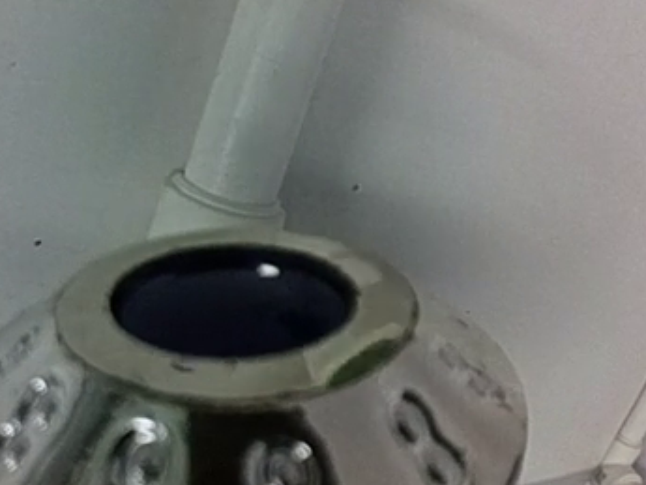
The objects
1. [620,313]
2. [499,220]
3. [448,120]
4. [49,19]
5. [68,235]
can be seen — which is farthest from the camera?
[620,313]

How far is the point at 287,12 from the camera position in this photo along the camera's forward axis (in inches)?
5.86

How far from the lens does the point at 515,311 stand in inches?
11.57

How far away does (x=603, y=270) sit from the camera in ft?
1.06

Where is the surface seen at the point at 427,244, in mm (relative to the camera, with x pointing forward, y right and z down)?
(242, 40, 1)

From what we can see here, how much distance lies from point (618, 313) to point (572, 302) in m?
0.06

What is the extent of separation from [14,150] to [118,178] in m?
0.03

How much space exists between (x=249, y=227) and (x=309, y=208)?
5.1cm

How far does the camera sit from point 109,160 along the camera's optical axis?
16.5cm

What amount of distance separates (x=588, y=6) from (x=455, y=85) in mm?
79

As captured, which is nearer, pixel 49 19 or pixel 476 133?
pixel 49 19

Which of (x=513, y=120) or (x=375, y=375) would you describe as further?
(x=513, y=120)

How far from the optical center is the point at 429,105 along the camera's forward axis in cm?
21.5

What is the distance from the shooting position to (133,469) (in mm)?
71

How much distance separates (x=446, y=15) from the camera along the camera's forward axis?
0.20 m

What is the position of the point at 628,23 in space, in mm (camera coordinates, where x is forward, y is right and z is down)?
(257, 139, -94)

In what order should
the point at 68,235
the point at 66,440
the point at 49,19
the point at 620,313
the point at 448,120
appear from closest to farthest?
the point at 66,440
the point at 49,19
the point at 68,235
the point at 448,120
the point at 620,313

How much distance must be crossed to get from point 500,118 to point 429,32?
5.1 cm

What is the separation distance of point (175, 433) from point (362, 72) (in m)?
0.15

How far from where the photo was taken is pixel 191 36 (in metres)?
0.16

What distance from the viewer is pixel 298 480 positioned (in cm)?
7.3

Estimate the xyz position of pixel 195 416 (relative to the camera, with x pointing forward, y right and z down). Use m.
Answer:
(0.075, -0.015, 0.021)

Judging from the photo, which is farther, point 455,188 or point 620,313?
point 620,313
